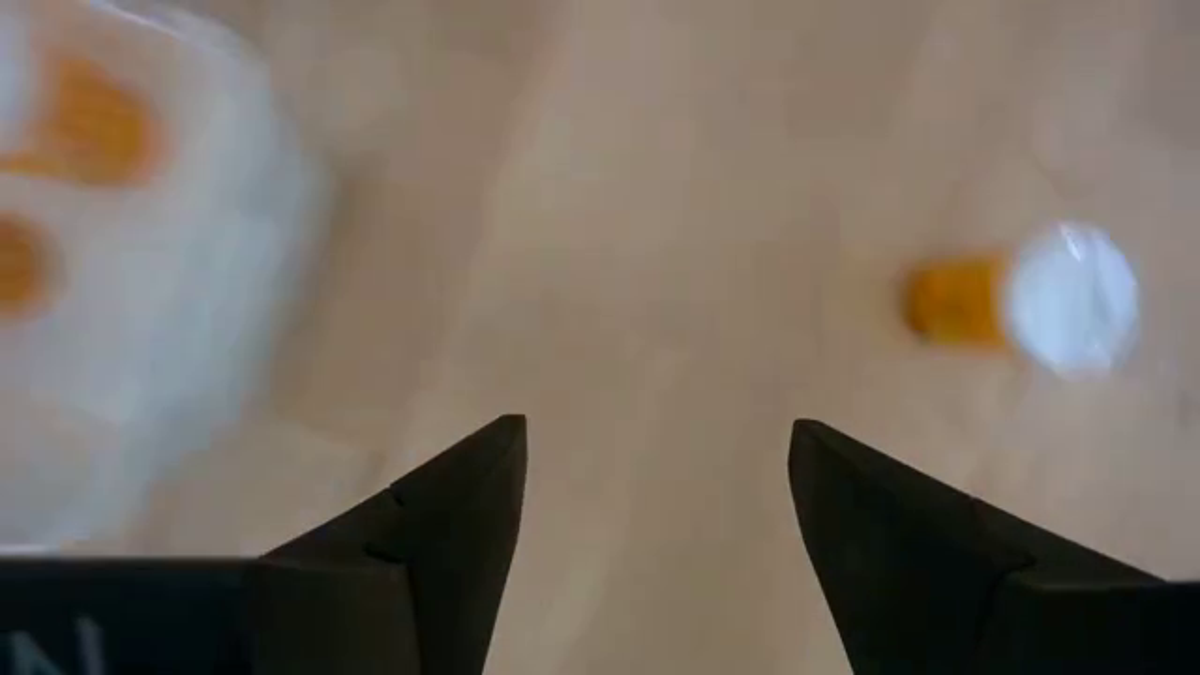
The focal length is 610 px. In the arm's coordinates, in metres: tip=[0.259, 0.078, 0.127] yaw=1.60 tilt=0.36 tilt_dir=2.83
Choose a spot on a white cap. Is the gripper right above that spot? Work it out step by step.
White cap: pixel (1073, 282)
Where the gripper would land: (590, 390)
Offset right in the picture ≈ 0.163 m
Offset up in the picture ≈ 0.039 m
Picture right, in the arm's axes = (cos(yaw), sin(yaw)) = (cos(1.60), sin(1.60)) = (-0.029, 1.000)
Picture up, in the arm's axes = (-sin(yaw), cos(yaw)) = (-1.000, -0.029)
Move = offset right * picture right + offset up * picture up = 0.163 * (-0.029, 1.000) + 0.039 * (-1.000, -0.029) = (-0.044, 0.162) m
New position = tip + move = (0.259, 0.078) + (-0.044, 0.162) = (0.215, 0.240) m
Distance to move = sqrt((-0.044)^2 + 0.162^2) = 0.168 m
Lined up (within 0.02 m)? 0.168 >= 0.02, so no
